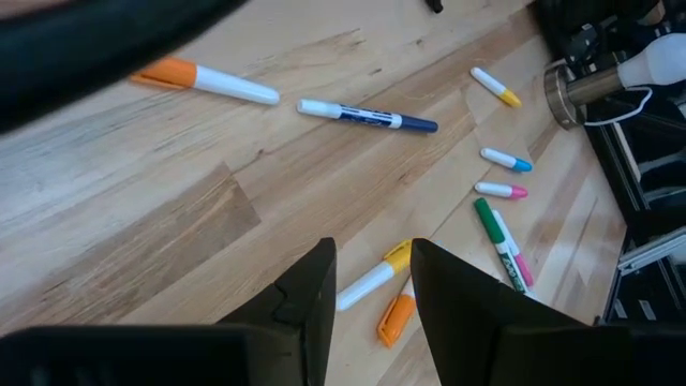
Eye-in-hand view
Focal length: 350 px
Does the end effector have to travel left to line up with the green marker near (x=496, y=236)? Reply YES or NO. NO
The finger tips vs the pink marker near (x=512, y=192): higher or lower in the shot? lower
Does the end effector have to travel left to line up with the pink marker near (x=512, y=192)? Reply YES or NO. NO
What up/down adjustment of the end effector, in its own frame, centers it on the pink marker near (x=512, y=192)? down 6.4 cm
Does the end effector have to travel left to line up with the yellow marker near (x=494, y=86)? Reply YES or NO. NO
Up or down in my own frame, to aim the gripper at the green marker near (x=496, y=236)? down
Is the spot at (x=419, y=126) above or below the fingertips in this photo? above
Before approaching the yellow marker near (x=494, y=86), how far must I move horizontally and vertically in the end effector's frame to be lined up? right 15.8 cm; up 3.9 cm
